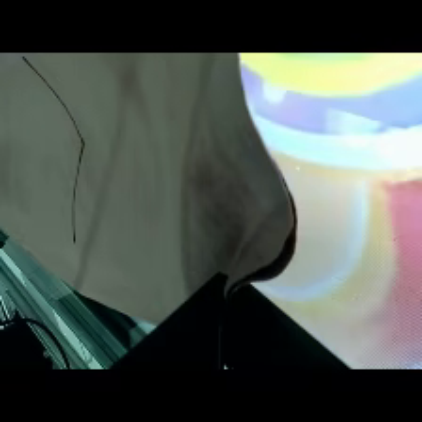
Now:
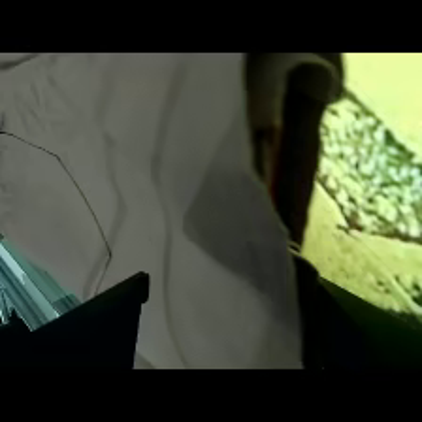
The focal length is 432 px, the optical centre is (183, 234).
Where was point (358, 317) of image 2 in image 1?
on the gripper
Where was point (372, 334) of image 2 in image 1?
on the gripper
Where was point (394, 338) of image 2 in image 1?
on the gripper
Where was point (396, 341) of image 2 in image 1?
on the gripper
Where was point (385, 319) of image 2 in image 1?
on the gripper
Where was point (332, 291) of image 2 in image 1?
on the gripper
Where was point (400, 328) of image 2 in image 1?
on the gripper
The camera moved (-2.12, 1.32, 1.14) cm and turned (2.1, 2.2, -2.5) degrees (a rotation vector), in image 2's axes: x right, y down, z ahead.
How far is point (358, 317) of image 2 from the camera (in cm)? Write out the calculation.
Same point in image 1: it moves with the camera, so can't triangulate
Estimated depth ≈ 12.6 cm
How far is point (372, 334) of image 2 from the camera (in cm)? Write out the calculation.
Same point in image 1: it moves with the camera, so can't triangulate
Estimated depth ≈ 11.6 cm
